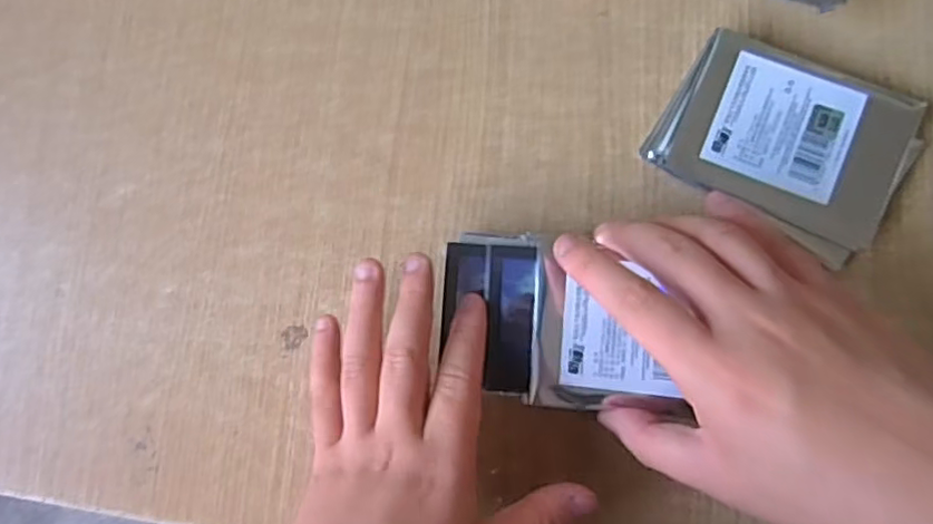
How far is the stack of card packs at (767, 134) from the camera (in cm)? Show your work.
Edge pixels: (686, 76), (897, 193)
Physical size ~ 12.4 cm
Size in pixels = sqrt((897 - 686)**2 + (193 - 76)**2) = 241 px
Focal length ~ 650 px
Distance from the camera = focal length * physical size / size in pixels = 650 * 12.4 / 241 = 33.4 cm
